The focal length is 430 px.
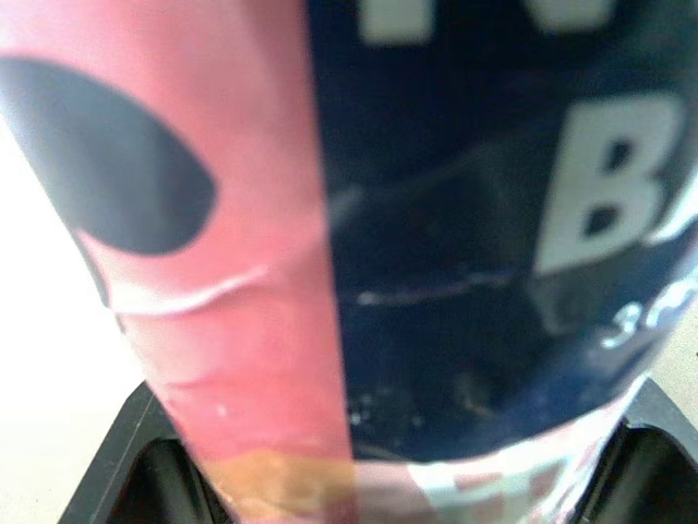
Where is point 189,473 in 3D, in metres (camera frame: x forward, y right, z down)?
(0.065, -0.025, 0.032)

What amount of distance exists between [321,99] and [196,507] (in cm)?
6.4

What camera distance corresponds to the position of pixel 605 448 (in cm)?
6.3

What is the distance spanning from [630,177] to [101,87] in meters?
0.060

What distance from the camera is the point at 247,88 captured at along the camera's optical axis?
41 millimetres

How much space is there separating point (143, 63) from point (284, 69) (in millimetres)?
14

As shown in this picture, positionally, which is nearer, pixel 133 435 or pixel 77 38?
pixel 77 38

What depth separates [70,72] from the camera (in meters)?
0.042

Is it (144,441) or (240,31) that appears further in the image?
(144,441)

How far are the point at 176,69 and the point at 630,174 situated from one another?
0.171ft

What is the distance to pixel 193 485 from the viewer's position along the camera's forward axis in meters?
0.066

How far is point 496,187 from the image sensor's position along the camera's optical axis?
0.147 ft

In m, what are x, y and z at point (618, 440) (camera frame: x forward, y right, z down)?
(0.061, 0.039, 0.026)

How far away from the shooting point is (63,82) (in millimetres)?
43

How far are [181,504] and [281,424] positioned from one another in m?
0.027

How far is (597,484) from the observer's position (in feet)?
0.213

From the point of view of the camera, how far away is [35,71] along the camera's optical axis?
0.043 metres

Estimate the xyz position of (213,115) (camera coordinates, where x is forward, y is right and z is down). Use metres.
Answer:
(0.042, -0.014, -0.015)

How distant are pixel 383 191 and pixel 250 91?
0.053ft

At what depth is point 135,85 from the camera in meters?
0.042
